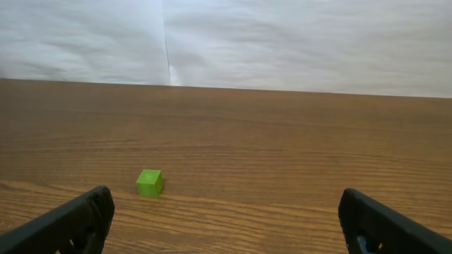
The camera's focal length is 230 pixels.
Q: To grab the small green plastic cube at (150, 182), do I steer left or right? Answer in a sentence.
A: The lateral correction needed for the small green plastic cube at (150, 182) is to the left.
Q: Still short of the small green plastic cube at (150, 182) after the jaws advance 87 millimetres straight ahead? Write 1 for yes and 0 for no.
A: 1
